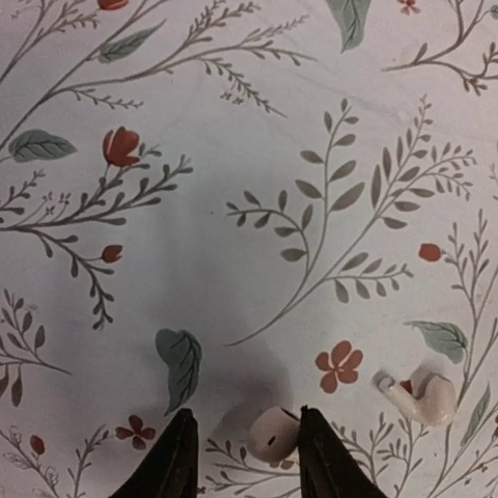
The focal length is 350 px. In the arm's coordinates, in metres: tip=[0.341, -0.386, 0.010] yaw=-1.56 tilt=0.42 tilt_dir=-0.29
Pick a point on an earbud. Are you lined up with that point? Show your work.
Earbud: pixel (275, 430)
Where the gripper would land: (245, 410)
Offset right in the picture ≈ 0.007 m
Offset up in the picture ≈ -0.002 m
Picture right, in the arm's axes = (cos(yaw), sin(yaw)) = (cos(-1.56), sin(-1.56)) = (0.011, -1.000)
Picture up, in the arm's axes = (-sin(yaw), cos(yaw)) = (1.000, 0.011)
Move = offset right × picture right + offset up × picture up = 0.007 × (0.011, -1.000) + (-0.002) × (1.000, 0.011) = (-0.002, -0.007) m
New position = tip + move = (0.341, -0.386) + (-0.002, -0.007) = (0.339, -0.393) m
Length of the move = √((-0.002)² + (-0.007)²) = 0.007 m
Lined up (within 0.02 m)? 0.007 < 0.02, so yes
